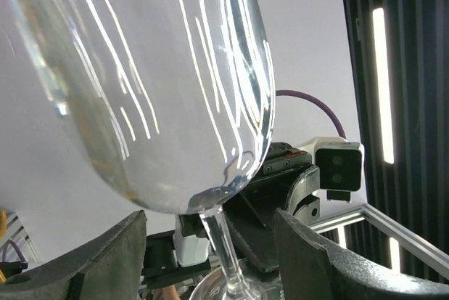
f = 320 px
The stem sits 16 cm from the camera.
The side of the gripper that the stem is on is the right.
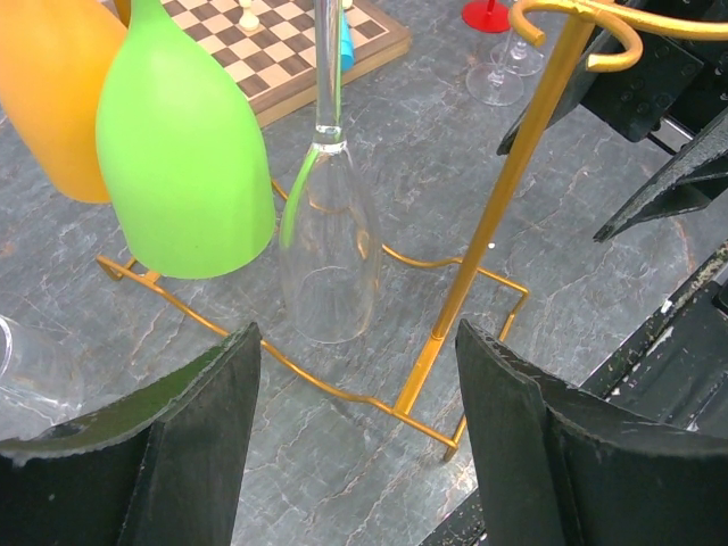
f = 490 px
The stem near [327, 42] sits 16 cm from the camera.
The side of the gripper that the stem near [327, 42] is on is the left.
